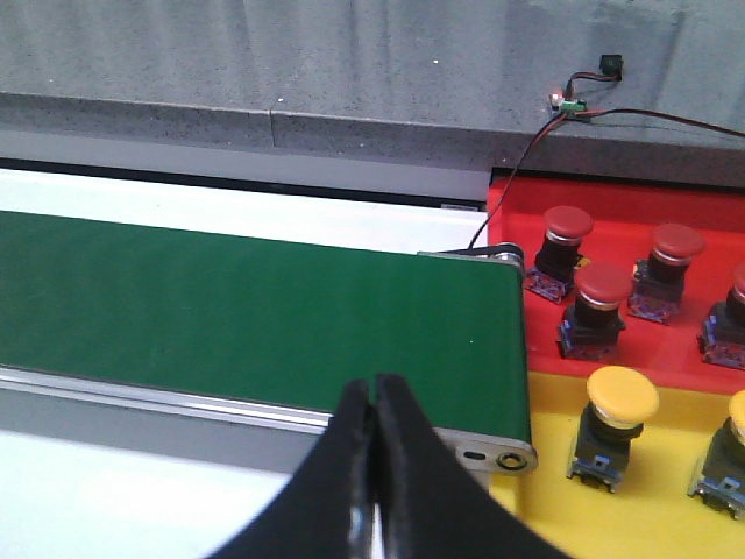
- With the camera as the reference point, is the yellow button @ [619, 390] farther or closer than the red tray @ [624, 210]?
[A] closer
[B] farther
- A
- To bring the red button @ [570, 221] over to the yellow button @ [619, 390], does the robot need to move it down or up in the image?
[A] up
[B] down
- B
- To end up at the yellow tray @ [650, 518], does the red tray @ [624, 210] have to move farther from the camera or closer to it?
[A] farther
[B] closer
- B
- Is the red button @ [570, 221] too wide for the robot's fingers, which open to 15 mm?
[A] No
[B] Yes
- B
- So if the red button @ [570, 221] were to go to where the yellow tray @ [650, 518] is, what's that move in the camera's left/right, up/down and forward/back?
[A] right 10 mm, up 184 mm, back 104 mm
[B] right 10 mm, down 184 mm, back 104 mm
- B
- which direction does the yellow button @ [619, 390] have to move sideways to be centered in the pic?
[A] right
[B] left
- B
- The yellow tray @ [650, 518] stays where it is. Does the red tray @ [624, 210] need to move up or down in the image to get there?
[A] up
[B] down
- B
- Holding the camera still, in which sideways direction must the red tray @ [624, 210] be moved to be centred in the image?
[A] left
[B] right
- A
